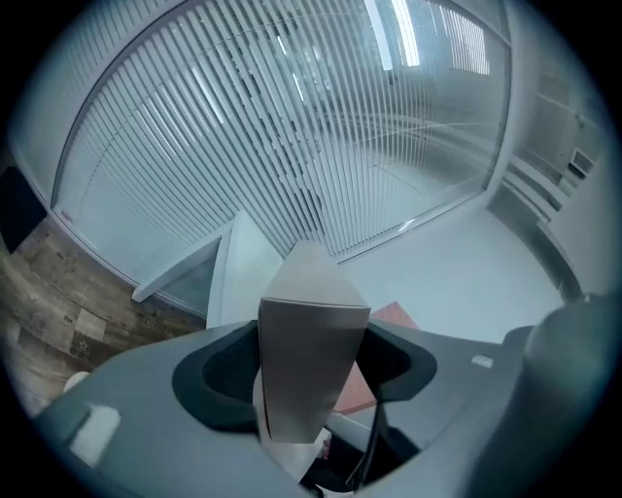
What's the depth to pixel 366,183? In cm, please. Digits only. 50.0
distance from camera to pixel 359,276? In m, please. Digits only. 0.957
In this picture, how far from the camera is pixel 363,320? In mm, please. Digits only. 69
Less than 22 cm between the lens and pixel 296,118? no
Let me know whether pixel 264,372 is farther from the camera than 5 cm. yes
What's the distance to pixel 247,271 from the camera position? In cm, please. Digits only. 29.8
